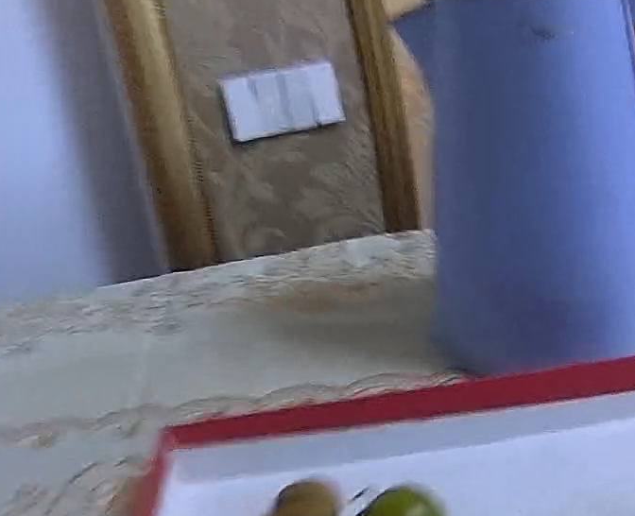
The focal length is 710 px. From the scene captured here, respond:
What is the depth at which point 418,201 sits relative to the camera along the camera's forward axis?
3.734ft

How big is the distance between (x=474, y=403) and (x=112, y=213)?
2.653ft

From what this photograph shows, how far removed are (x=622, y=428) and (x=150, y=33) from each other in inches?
30.59

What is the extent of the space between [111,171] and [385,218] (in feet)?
1.414

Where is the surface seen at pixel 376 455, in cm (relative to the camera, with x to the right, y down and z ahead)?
(3.2, 9.6, 34.2)

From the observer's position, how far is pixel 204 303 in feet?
1.861

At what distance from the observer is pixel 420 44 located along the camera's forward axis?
39.9cm

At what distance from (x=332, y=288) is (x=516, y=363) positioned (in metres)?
0.196

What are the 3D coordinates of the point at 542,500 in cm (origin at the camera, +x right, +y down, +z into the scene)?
(10.9, 10.5, 30.2)

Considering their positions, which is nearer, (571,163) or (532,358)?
(571,163)

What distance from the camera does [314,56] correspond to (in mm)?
1021

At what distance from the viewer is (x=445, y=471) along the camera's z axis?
32.8 centimetres

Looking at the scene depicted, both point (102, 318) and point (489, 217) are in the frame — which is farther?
point (102, 318)

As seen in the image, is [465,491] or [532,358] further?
[532,358]

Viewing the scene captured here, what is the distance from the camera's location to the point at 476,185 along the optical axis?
39.3cm

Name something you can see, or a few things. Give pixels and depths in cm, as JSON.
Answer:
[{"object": "blue electric kettle", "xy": [551, 171], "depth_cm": 37.3}, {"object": "red-rimmed white tray", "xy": [442, 403], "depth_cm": 34.3}, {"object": "small brown fruit", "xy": [305, 511], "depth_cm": 28.3}]

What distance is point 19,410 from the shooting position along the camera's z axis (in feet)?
1.427

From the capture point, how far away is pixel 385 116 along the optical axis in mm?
1081
